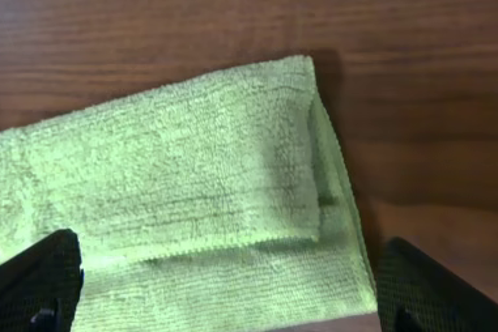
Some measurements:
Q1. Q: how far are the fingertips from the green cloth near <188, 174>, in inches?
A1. Around 3.8 in, I'd say.

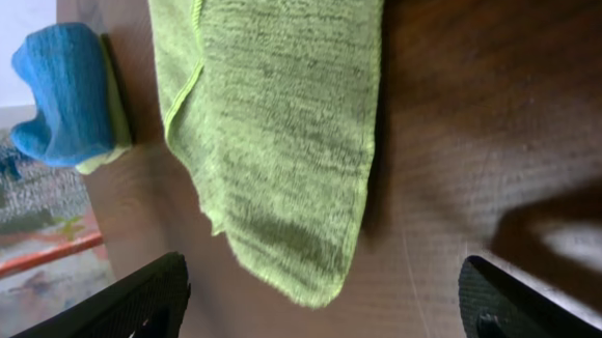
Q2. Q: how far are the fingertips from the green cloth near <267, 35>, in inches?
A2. Around 3.7 in, I'd say.

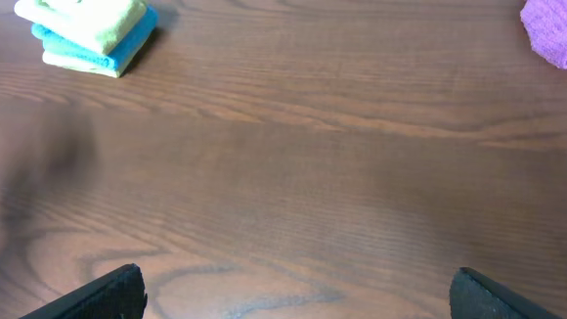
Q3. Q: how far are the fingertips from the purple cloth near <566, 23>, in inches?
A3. Around 17.1 in, I'd say.

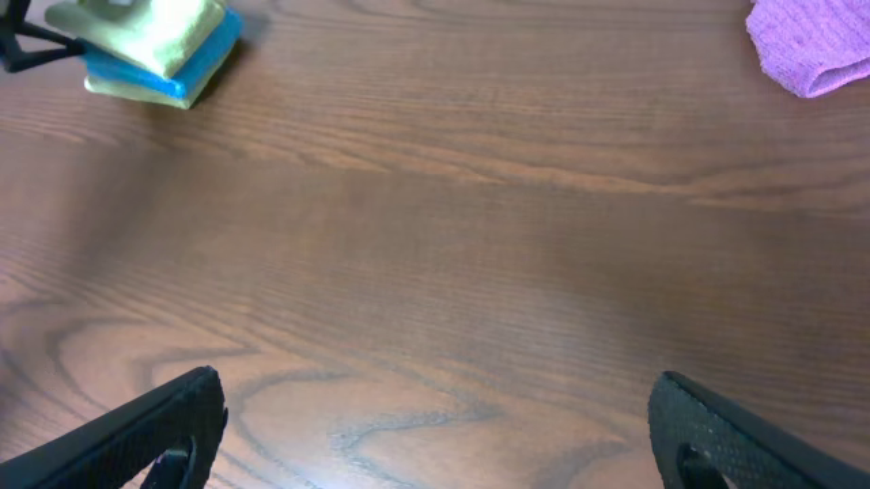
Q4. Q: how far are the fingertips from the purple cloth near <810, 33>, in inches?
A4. Around 17.2 in, I'd say.

